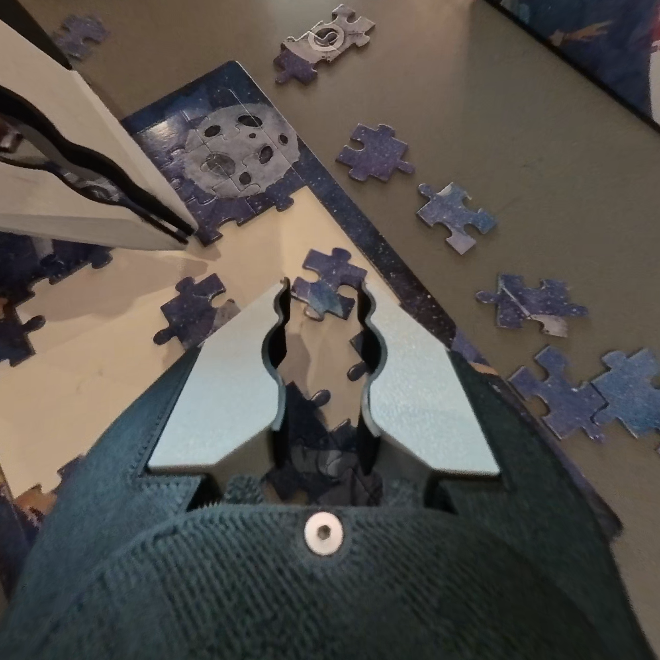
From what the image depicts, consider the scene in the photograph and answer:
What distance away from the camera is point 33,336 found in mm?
153

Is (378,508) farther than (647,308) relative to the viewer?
No

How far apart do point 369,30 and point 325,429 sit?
23.5 cm

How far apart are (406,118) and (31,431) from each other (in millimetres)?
244

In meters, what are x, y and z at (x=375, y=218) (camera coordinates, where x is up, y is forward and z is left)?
(0.059, 0.164, -0.024)

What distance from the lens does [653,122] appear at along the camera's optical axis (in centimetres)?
17.2

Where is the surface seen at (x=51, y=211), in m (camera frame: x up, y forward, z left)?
(0.041, 0.107, 0.096)

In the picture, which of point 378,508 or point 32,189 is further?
point 32,189

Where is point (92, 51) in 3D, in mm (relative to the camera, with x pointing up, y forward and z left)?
(173, 187, 148)

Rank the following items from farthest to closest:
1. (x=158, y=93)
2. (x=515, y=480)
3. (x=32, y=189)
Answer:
1. (x=158, y=93)
2. (x=32, y=189)
3. (x=515, y=480)

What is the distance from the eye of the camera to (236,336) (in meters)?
0.098

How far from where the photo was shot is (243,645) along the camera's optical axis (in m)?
0.042

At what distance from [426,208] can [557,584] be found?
0.498 ft

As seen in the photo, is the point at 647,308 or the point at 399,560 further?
the point at 647,308

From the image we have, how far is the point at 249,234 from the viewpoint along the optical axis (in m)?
0.163

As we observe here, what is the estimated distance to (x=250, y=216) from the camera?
0.164m

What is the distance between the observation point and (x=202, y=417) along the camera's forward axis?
0.242 ft

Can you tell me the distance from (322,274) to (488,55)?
16.9 cm

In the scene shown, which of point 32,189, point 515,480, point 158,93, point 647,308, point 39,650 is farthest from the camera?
point 158,93

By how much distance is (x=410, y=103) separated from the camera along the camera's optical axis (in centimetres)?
17.7

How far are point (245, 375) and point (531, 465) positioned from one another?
6.7 cm

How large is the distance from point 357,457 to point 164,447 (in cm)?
9.1

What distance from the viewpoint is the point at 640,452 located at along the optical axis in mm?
141
